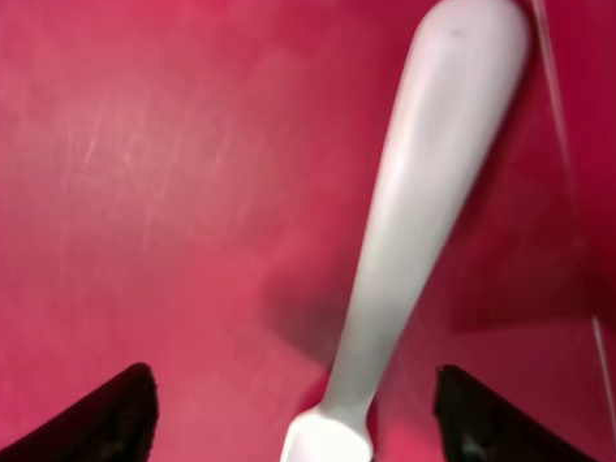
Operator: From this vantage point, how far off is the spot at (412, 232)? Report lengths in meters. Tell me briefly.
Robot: 0.095 meters from the camera.
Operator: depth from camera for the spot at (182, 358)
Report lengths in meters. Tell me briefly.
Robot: Depth: 0.133 meters.
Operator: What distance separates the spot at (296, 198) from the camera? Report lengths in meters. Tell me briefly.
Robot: It's about 0.108 meters away.
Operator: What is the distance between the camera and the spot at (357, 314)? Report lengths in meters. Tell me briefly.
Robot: Its depth is about 0.105 meters.
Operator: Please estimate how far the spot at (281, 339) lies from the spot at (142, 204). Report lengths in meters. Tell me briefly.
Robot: Close to 0.056 meters.
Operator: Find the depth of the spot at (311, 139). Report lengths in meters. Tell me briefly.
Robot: It's roughly 0.102 meters from the lens.
